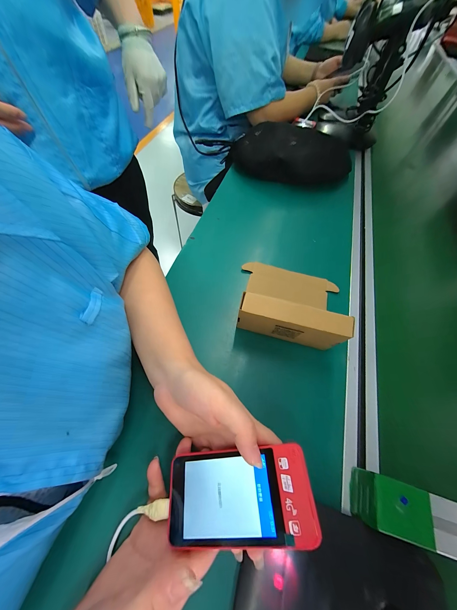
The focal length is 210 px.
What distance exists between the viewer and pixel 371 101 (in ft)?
1.732

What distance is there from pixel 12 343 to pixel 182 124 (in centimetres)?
78.3

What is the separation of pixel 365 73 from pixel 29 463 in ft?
3.297

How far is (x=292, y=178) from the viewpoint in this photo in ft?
1.604

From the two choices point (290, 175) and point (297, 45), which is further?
point (297, 45)

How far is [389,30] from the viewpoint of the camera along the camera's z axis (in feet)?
1.422

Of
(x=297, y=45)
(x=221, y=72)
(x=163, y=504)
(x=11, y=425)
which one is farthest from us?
(x=297, y=45)

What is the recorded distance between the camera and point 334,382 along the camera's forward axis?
11.17 inches

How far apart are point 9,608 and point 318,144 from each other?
0.740 m

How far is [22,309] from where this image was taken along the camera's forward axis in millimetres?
151

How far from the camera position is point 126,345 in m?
0.234

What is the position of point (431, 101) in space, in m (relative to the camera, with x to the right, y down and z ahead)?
(1.263, -1.267, 1.340)

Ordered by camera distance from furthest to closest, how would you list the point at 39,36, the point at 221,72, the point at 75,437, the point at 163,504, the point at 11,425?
the point at 221,72 > the point at 39,36 > the point at 163,504 > the point at 75,437 > the point at 11,425

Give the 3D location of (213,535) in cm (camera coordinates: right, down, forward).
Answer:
(-1.1, 17.6, 16.4)

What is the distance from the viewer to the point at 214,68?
21.46 inches

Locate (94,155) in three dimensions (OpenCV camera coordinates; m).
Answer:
(-0.239, -0.266, 0.382)

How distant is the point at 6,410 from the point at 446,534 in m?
0.357

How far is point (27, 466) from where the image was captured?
141 millimetres

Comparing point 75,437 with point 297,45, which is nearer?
point 75,437

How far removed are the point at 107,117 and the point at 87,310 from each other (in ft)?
1.328

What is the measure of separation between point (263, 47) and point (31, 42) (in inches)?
18.36

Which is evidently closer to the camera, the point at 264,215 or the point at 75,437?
the point at 75,437

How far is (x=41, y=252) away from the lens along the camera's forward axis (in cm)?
15.2
